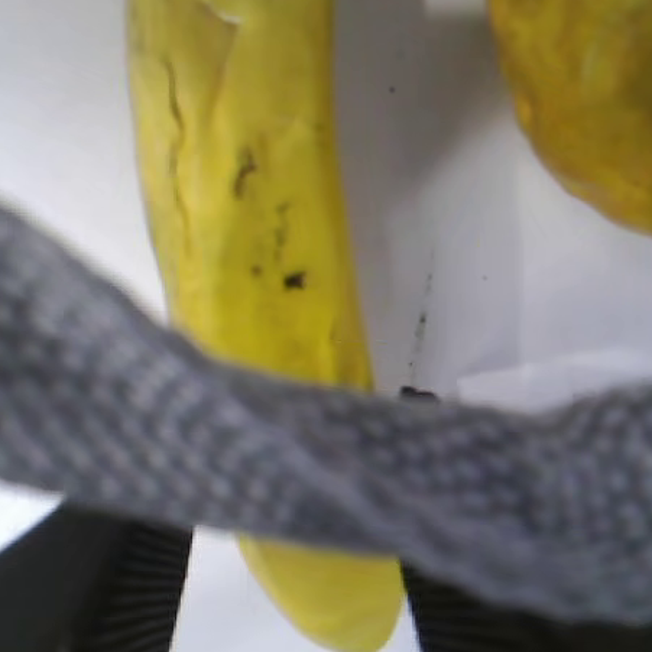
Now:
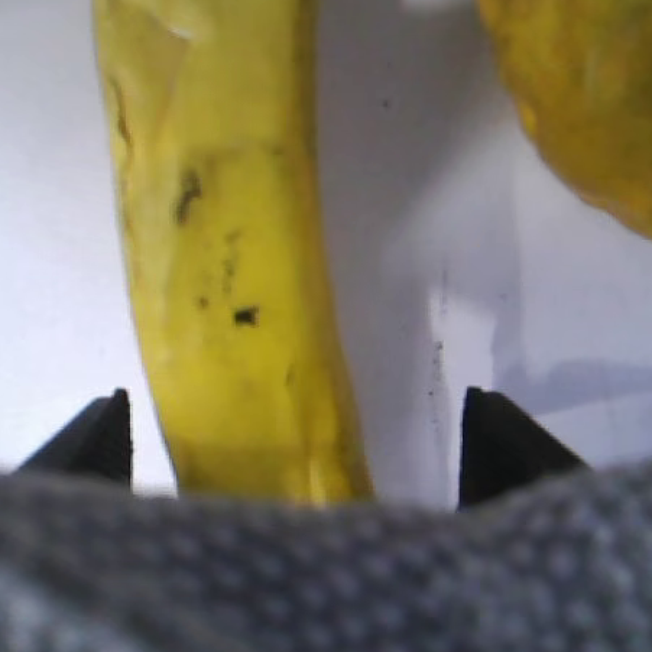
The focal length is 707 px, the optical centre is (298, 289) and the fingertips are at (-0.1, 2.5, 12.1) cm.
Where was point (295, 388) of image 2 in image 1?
[337, 343]
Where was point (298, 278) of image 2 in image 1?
[339, 248]
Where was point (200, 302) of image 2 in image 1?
[253, 271]
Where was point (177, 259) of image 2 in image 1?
[233, 231]
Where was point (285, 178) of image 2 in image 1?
[325, 154]
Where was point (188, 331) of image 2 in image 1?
[242, 299]
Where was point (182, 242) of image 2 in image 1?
[238, 214]
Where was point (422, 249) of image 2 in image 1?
[422, 229]
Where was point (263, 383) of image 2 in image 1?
[308, 342]
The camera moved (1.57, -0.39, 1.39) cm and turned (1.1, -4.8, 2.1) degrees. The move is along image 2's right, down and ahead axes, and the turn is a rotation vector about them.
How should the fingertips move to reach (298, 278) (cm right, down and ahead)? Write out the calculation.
Match in image 1: (339, 248)
Lens distortion: small
Without the rotation = (339, 248) rotated by (-1.1, 4.8, -2.1) degrees = (397, 259)
Parallax in x = 397 - 298 = 99 px
Pixels from centre = 397 - 298 = 99 px
Depth = (focal length * move right - pixels from centre * move ahead) / parallax = (707 * 1.57 - 99 * 1.39) / 99 = (1109.99 - 137.61) / 99 = 972.38 / 99 = 9.8 cm
Right of the camera = (x - centre x) * depth / focal length = (298 - 298) * 9.8 / 707 = 0.0 cm
Down from the camera = (y - centre y) * depth / focal length = (278 - 289) * 9.8 / 707 = -0.2 cm
Offset = (right, down, depth) - fingertips = (0.0, -0.2, 9.8) - (-0.1, 2.5, 12.1) = (0.1, -2.7, -2.3) cm
Between the fingers? no
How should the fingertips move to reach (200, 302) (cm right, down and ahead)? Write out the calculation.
Match in image 1: (253, 271)
Lens distortion: small
Without the rotation = (253, 271) rotated by (-1.1, 4.8, -2.1) degrees = (312, 285)
Parallax in x = 312 - 200 = 112 px
Pixels from centre = 312 - 298 = 14 px
Depth = (focal length * move right - pixels from centre * move ahead) / parallax = (707 * 1.57 - 14 * 1.39) / 112 = (1109.99 - 19.46) / 112 = 1090.53 / 112 = 9.7 cm
Right of the camera = (x - centre x) * depth / focal length = (200 - 298) * 9.7 / 707 = -1.3 cm
Down from the camera = (y - centre y) * depth / focal length = (302 - 289) * 9.7 / 707 = 0.2 cm
Offset = (right, down, depth) - fingertips = (-1.3, 0.2, 9.7) - (-0.1, 2.5, 12.1) = (-1.2, -2.3, -2.4) cm
Between the fingers? no
